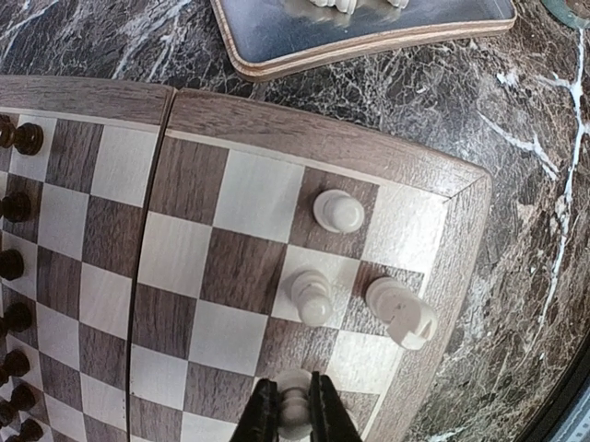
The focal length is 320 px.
[request] What is the distance between point <136, 166> and point <82, 307>, measured point to point?
a. 3cm
b. 5cm
c. 11cm
d. 7cm
[reply] d
[request] Distance of point <103, 369> relative to point <54, 284>?
a. 20cm
b. 5cm
c. 2cm
d. 10cm
[reply] b
[request] what is distance between point <282, 299> and point <270, 50>
a. 12cm
b. 5cm
[reply] a
[request] What's the range from the camera to point <270, 50>?
a. 14cm
b. 21cm
c. 9cm
[reply] a
